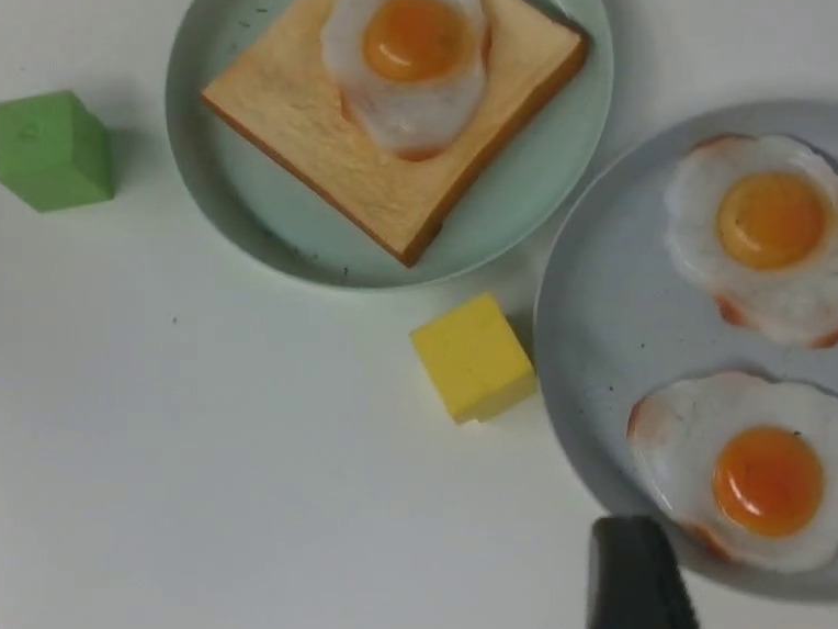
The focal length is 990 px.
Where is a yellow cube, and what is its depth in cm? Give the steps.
Pixel: (468, 348)
Endpoints: (449, 313), (501, 409)
Span in pixels = √((501 - 449)² + (409 - 313)²) = 109 px
Physical span ≈ 4.1 cm
Distance from the camera = focal length · physical span / span in pixels = 990 · 4.1 / 109 = 37.2 cm
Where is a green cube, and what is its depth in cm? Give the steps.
Pixel: (49, 134)
Endpoints: (40, 96), (61, 208)
Span in pixels = √((61 - 40)² + (208 - 96)²) = 114 px
Physical span ≈ 4.8 cm
Distance from the camera = focal length · physical span / span in pixels = 990 · 4.8 / 114 = 41.7 cm
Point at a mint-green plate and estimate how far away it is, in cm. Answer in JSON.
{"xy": [259, 205], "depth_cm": 42.6}
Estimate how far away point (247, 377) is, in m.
0.410
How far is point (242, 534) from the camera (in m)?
0.393
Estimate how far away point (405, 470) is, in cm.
39.0
